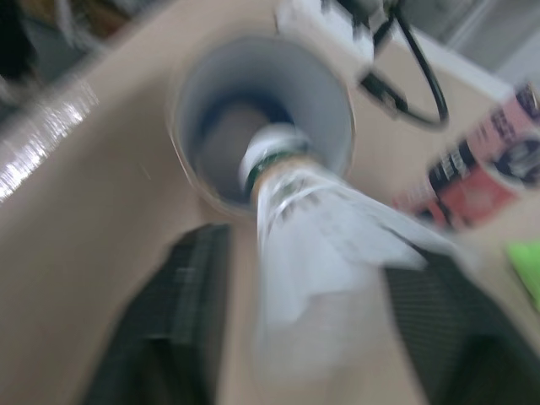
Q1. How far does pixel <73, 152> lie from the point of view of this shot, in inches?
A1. Close to 8.7 inches.

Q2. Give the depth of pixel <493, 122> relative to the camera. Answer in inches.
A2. Estimated at 10.7 inches.

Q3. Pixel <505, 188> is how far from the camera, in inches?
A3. Maybe 10.7 inches.

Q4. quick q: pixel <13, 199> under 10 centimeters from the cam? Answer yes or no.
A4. no

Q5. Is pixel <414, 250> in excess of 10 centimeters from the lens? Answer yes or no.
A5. no

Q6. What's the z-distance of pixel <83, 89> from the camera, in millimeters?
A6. Around 253 millimeters.

